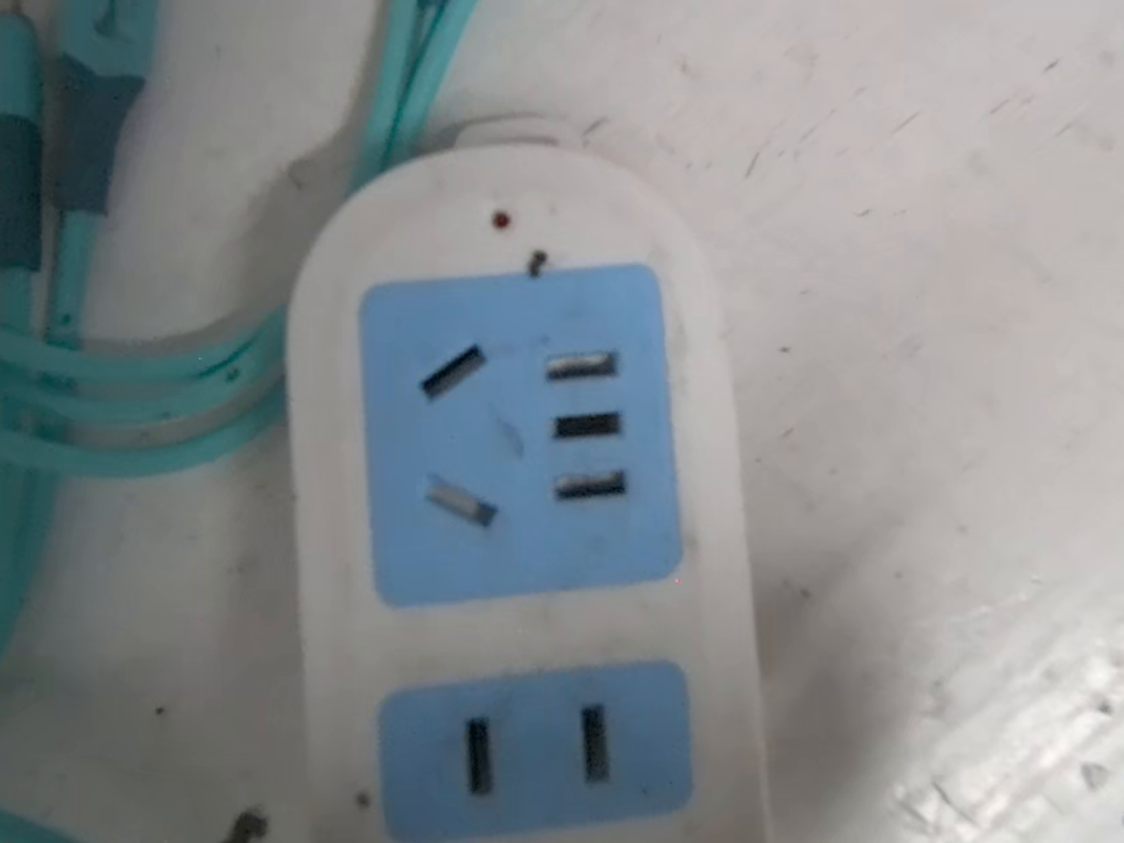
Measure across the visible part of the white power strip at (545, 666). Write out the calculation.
True size: about 5.0 cm
Edges: (303, 681), (757, 654)
Apparent size = sqrt((757 - 303)^2 + (681 - 654)^2) = 455 px
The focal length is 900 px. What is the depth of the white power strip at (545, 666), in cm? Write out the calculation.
Distance from the camera = focal length * true size / apparent size = 900 * 5.0 / 455 = 9.9 cm
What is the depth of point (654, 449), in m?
0.102
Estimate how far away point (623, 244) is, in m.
0.104
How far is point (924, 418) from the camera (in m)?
0.133
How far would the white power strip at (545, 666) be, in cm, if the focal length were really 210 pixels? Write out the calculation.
Distance from the camera = focal length * true size / apparent size = 210 * 5.0 / 455 = 2.3 cm
